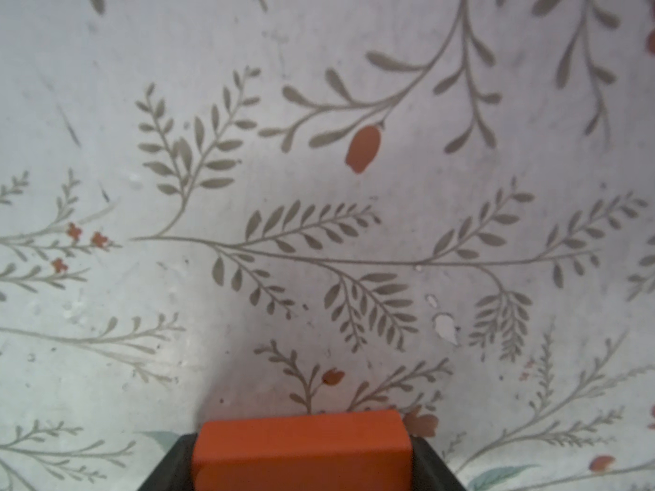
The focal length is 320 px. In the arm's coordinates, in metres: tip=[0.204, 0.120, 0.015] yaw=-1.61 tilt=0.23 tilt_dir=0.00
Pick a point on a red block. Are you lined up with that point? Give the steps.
Red block: at (300, 475)
Going straight down, the gripper lands at: (300, 455)
Offset right in the image ≈ 0.000 m
Offset up in the image ≈ 0.002 m
Image right, in the arm's axes = (cos(yaw), sin(yaw)) = (cos(-1.61), sin(-1.61)) = (-0.039, -0.999)
Image up, in the arm's axes = (-sin(yaw), cos(yaw)) = (0.999, -0.039)
Move = offset right * image right + offset up * image up = 0.000 * (-0.039, -0.999) + 0.002 * (0.999, -0.039) = (0.002, 0.000) m
Goal = tip + move = (0.204, 0.120) + (0.002, 0.000) = (0.206, 0.120) m
Distance to move = sqrt(0.002^2 + 0.000^2) = 0.002 m
Lined up (within 0.02 m)? 0.002 < 0.02, so yes
